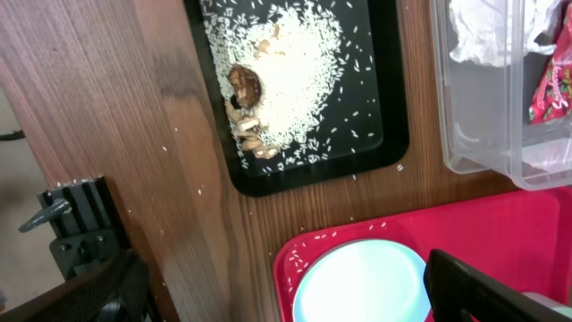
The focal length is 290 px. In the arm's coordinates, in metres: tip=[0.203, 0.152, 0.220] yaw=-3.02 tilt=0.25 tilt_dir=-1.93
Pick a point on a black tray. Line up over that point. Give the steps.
Black tray: pixel (256, 182)
Where the gripper would land: (260, 143)
Gap right in the picture ≈ -0.005 m
Gap up in the picture ≈ -0.045 m
Picture right, in the arm's axes = (cos(yaw), sin(yaw)) = (cos(-3.02), sin(-3.02)) = (-0.993, -0.121)
Picture up, in the arm's axes = (-sin(yaw), cos(yaw)) = (0.121, -0.993)
Move = gap right × picture right + gap up × picture up = -0.005 × (-0.993, -0.121) + (-0.045) × (0.121, -0.993) = (0.000, 0.045) m
New position = tip + move = (0.203, 0.152) + (0.000, 0.045) = (0.203, 0.197) m
Distance to move = √(0.000² + 0.045²) = 0.045 m
Already lined up (within 0.02 m)? 0.045 ≥ 0.02, so no
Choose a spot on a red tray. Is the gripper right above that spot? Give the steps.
Red tray: pixel (505, 232)
Where the gripper would land: (260, 143)
Gap right in the picture ≈ 0.337 m
Gap up in the picture ≈ -0.129 m
Picture right, in the arm's axes = (cos(yaw), sin(yaw)) = (cos(-3.02), sin(-3.02)) = (-0.993, -0.121)
Picture up, in the arm's axes = (-sin(yaw), cos(yaw)) = (0.121, -0.993)
Move = gap right × picture right + gap up × picture up = 0.337 × (-0.993, -0.121) + (-0.129) × (0.121, -0.993) = (-0.350, 0.087) m
New position = tip + move = (0.203, 0.152) + (-0.350, 0.087) = (-0.147, 0.239) m
Distance to move = √((-0.350)² + 0.087²) = 0.361 m
Lined up (within 0.02 m)? 0.361 ≥ 0.02, so no
